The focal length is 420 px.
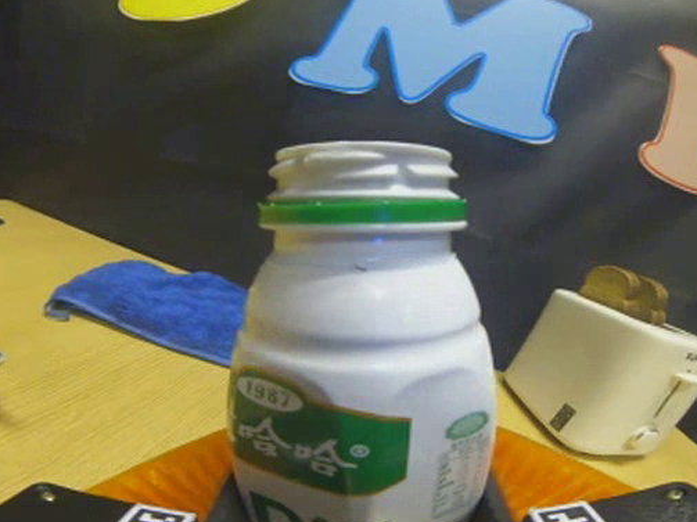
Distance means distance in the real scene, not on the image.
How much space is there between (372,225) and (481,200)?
0.471m

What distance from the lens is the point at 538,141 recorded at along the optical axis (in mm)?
490

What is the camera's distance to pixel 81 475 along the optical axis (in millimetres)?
143

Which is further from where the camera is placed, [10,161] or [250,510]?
[10,161]

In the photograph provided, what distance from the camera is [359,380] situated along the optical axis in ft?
0.233

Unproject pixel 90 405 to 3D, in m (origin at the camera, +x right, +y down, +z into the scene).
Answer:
(-0.158, 0.098, 0.205)

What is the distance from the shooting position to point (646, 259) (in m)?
0.497

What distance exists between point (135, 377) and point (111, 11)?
2.285 ft

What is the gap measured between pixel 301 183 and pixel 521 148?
1.632 ft

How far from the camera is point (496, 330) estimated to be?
53.2 centimetres

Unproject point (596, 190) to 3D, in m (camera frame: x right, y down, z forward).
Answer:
(0.342, -0.116, 0.493)

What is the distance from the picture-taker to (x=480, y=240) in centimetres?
51.7

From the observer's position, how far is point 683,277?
490 mm

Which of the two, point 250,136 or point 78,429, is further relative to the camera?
point 250,136

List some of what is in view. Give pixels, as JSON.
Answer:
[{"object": "water bottle", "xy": [362, 377]}]

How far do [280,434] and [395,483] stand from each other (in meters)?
0.027

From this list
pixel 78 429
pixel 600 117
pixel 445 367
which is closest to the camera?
pixel 445 367

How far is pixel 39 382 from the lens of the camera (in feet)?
0.648
